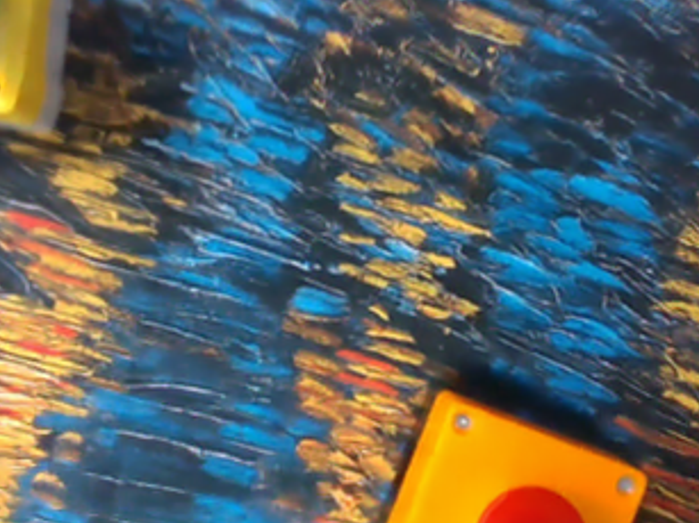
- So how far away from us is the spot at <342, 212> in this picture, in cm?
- Depth: 42.7 cm.
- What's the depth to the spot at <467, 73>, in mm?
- 429 mm from the camera.
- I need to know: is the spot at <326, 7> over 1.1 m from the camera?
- no
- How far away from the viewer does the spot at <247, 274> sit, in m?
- It's 0.425 m away.
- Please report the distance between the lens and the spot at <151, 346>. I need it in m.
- Estimated at 0.423 m.
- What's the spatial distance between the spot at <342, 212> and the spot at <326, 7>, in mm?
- roughly 85 mm
